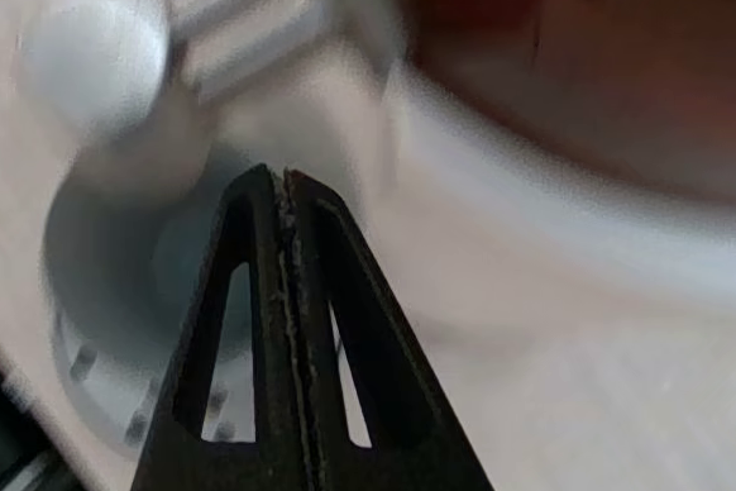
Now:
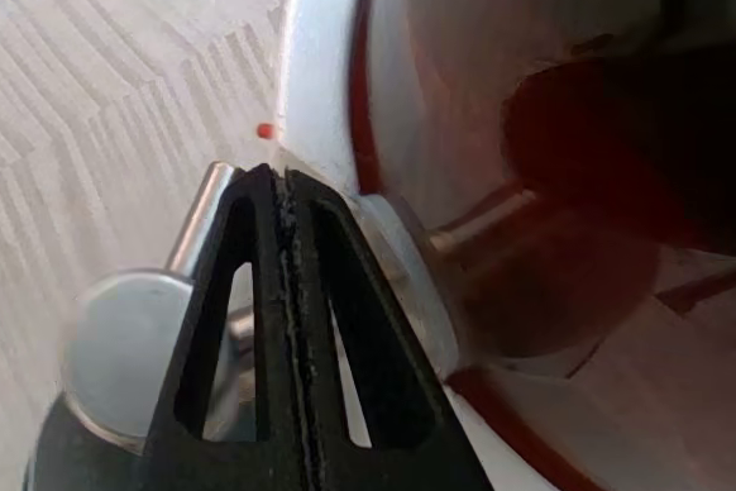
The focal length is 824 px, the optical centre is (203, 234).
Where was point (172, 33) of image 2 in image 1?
out of view
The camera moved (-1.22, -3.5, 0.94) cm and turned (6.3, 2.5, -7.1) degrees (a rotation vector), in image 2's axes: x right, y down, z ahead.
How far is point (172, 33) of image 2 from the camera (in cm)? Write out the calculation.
Same point in image 1: out of view, so can't triangulate
Depth by eye ~ 42.3 cm
